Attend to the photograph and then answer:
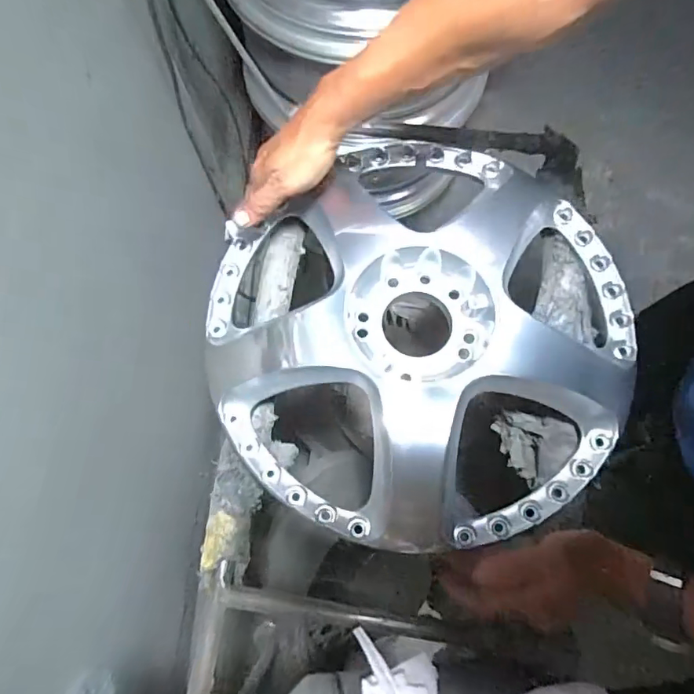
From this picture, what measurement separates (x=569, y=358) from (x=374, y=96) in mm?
290

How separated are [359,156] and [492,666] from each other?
1.743ft

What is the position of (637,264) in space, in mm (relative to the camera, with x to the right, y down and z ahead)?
(806, -227, 1380)

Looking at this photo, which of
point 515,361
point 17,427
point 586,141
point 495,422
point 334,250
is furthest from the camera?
point 586,141

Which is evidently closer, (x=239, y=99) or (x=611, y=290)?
(x=611, y=290)

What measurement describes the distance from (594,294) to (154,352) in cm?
69.9

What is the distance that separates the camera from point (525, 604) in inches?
15.62

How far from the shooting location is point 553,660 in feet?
1.475

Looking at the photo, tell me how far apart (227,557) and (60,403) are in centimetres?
49.9

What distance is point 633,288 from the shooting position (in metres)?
1.396

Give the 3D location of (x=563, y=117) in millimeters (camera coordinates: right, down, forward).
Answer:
(563, -598, 1297)

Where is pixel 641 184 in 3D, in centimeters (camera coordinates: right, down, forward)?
(78.8, -43.5, 133.5)

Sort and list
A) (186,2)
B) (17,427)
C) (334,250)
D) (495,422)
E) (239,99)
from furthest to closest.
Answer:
(239,99)
(186,2)
(17,427)
(495,422)
(334,250)

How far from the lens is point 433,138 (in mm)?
611

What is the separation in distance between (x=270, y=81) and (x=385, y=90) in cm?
53.8

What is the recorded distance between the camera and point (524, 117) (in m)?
1.310

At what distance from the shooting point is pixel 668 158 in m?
1.310

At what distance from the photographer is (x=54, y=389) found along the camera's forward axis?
0.806 metres

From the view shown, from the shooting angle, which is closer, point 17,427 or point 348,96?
point 348,96

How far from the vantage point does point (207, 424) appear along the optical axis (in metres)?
0.952

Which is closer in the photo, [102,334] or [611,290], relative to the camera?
[611,290]

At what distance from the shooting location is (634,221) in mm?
1350

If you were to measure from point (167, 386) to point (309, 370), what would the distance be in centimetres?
52.9
